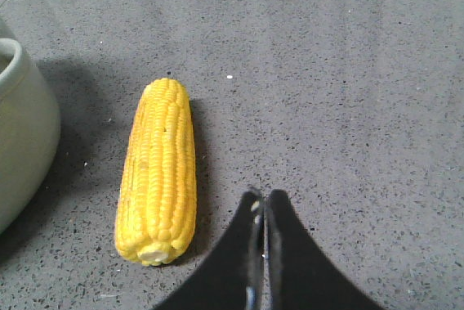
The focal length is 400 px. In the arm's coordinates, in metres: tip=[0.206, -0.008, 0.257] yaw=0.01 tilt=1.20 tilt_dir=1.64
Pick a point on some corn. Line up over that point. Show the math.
Corn: pixel (157, 201)
Where the gripper would land: below the image
Error right in the image ≈ -0.080 m
Error up in the image ≈ 0.082 m
Image right, in the arm's axes = (cos(yaw), sin(yaw)) = (cos(0.01), sin(0.01)) = (1.000, 0.010)
Image up, in the arm's axes = (-sin(yaw), cos(yaw)) = (-0.010, 1.000)
Move = error right × image right + error up × image up = -0.080 × (1.000, 0.010) + 0.082 × (-0.010, 1.000) = (-0.081, 0.081) m
New position = tip + move = (0.206, -0.008) + (-0.081, 0.081) = (0.125, 0.073) m
Distance to move = √((-0.081)² + 0.081²) = 0.115 m
Lined up already (within 0.02 m)? 0.115 ≥ 0.02, so no
